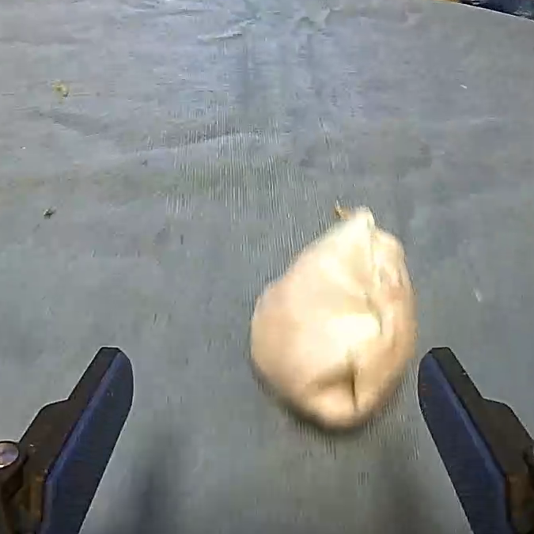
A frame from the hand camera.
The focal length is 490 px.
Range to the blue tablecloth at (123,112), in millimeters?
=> 248
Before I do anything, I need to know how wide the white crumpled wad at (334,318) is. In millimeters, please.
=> 61
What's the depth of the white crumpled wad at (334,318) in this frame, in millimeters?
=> 145
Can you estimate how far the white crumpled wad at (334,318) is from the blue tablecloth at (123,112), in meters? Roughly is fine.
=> 0.17
